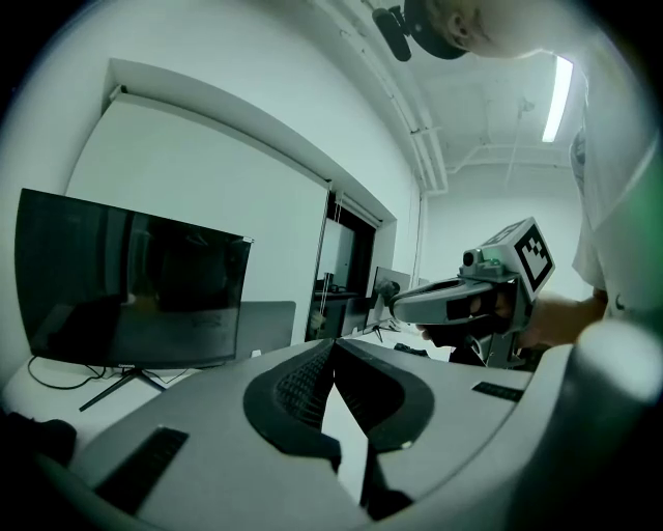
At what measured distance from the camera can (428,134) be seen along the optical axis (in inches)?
55.95

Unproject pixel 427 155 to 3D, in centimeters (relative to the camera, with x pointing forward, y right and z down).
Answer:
(174.3, 133.2, -155.4)

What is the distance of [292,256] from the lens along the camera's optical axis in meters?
0.897

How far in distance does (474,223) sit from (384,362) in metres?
3.300

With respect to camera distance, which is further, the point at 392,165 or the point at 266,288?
the point at 392,165

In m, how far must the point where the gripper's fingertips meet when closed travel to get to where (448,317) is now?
0.098

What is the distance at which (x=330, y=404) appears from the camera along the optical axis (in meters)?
0.402

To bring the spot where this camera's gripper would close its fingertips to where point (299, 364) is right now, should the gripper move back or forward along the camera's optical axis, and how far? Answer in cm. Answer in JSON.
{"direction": "back", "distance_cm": 3.7}

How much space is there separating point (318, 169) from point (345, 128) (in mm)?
408

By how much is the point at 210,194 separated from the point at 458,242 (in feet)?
10.655

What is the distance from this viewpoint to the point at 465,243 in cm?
222.3

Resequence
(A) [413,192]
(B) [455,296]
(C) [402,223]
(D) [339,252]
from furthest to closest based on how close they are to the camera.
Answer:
(A) [413,192], (C) [402,223], (D) [339,252], (B) [455,296]

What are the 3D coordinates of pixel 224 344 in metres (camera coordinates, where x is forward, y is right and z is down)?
(0.376, -0.317, 0.233)

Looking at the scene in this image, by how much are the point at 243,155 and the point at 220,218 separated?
340 mm

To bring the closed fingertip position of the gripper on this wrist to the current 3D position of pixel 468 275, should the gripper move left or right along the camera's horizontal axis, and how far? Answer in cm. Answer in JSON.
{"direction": "right", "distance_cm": 17.2}

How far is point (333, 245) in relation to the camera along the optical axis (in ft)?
4.621

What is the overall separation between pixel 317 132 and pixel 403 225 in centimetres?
151.0

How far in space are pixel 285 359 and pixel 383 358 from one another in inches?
2.15

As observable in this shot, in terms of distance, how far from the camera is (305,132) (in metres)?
0.682

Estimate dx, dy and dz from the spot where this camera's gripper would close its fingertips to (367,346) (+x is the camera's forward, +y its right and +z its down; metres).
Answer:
(-0.012, 0.015, 0.002)

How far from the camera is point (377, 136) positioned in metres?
1.288

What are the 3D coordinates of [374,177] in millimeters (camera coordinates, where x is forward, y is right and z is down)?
(1243, 365, -764)

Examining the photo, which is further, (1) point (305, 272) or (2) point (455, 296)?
(1) point (305, 272)

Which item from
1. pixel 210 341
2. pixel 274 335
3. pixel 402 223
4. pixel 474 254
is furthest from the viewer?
pixel 402 223

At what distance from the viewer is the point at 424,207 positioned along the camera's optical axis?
2.554m

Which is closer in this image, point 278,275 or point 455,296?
point 455,296

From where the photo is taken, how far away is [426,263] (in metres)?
2.622
